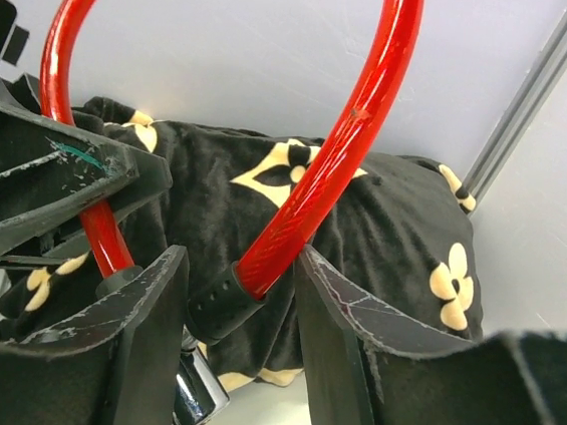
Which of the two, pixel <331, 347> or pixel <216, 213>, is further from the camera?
pixel <216, 213>

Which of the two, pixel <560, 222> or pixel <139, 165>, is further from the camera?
pixel <560, 222>

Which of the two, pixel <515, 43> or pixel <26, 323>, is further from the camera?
pixel <515, 43>

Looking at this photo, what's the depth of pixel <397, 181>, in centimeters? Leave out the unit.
55

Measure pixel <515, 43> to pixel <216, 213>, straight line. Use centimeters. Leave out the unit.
52

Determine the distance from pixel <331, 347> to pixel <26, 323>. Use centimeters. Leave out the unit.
43

